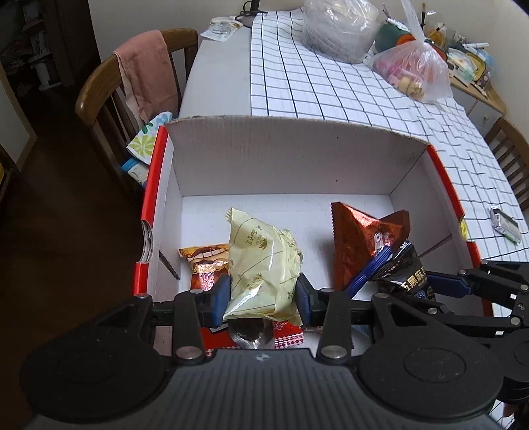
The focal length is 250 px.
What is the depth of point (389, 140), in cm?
22.3
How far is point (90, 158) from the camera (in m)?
1.173
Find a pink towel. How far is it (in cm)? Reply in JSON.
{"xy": [145, 69], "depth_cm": 48.9}
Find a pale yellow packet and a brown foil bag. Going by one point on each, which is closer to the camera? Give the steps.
Pale yellow packet: pixel (265, 256), depth ≈ 13.8 cm
Brown foil bag: pixel (360, 235), depth ≈ 21.2 cm
Comparison: 13.8 < 21.2
Closer: pale yellow packet
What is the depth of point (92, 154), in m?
1.190
